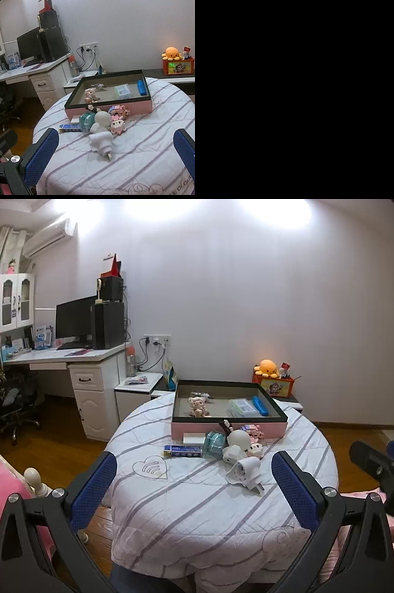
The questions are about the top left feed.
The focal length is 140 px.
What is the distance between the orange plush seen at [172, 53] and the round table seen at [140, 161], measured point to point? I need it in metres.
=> Taking depth into account, the orange plush seen at [172, 53] and the round table seen at [140, 161] are 1.21 metres apart.
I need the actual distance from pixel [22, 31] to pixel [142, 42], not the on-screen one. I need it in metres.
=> The direct distance between pixel [22, 31] and pixel [142, 42] works out to 1.78 metres.
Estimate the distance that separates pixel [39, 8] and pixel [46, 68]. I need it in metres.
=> Going straight from pixel [39, 8] to pixel [46, 68] covers 0.74 metres.
